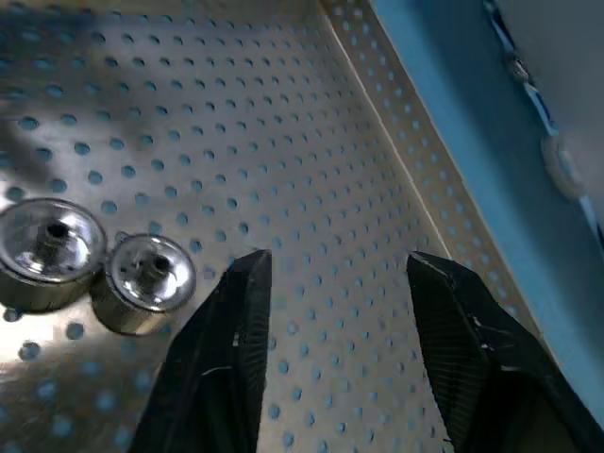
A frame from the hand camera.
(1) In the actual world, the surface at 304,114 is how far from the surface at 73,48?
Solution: 13.8cm
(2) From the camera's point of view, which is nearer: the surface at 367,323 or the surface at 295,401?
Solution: the surface at 295,401
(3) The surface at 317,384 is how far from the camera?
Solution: 19.2cm
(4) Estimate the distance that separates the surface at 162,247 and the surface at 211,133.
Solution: 8.5cm
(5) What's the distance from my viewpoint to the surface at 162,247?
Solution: 14.9cm
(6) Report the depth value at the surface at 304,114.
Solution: 25.6cm
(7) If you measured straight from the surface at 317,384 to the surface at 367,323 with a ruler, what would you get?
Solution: 5.3cm
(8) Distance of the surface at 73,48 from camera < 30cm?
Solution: yes
